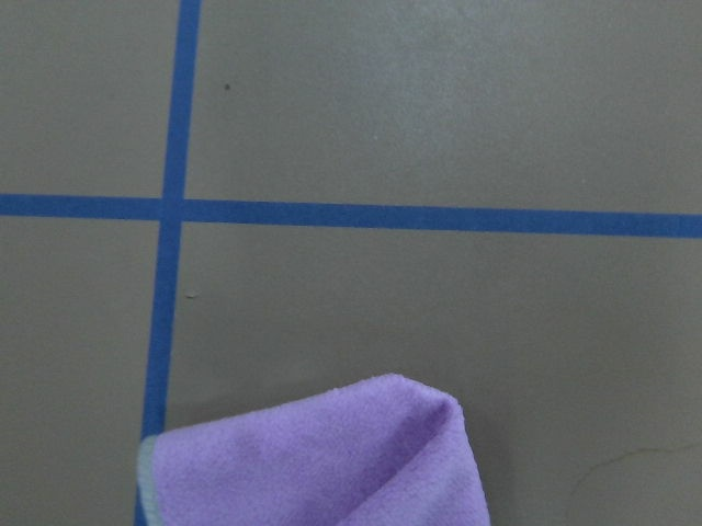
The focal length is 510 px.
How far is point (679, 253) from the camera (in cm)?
21.1
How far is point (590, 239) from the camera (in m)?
0.213
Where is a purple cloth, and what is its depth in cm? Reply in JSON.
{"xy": [371, 452], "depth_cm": 19.3}
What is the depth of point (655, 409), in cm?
20.7
